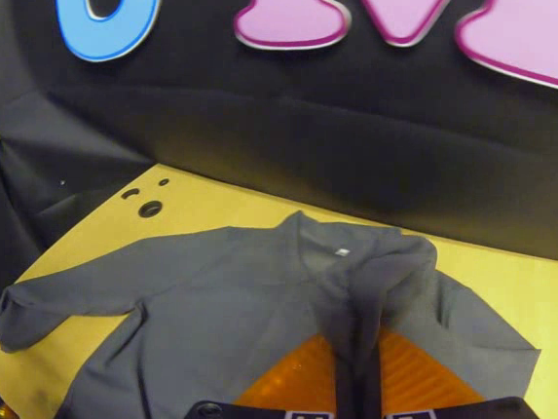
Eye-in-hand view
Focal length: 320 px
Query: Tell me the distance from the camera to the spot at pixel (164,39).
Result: About 12.9 inches
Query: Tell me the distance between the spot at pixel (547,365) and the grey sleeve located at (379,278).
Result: About 12.4 inches
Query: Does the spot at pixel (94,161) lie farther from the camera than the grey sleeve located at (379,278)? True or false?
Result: True
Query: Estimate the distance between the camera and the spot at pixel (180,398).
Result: About 10.7 inches
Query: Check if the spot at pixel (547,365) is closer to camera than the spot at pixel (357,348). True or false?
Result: False
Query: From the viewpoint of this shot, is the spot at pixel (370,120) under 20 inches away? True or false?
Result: True
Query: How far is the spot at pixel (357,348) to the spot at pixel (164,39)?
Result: About 16.3 inches
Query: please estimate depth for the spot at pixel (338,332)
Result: About 5.3 inches
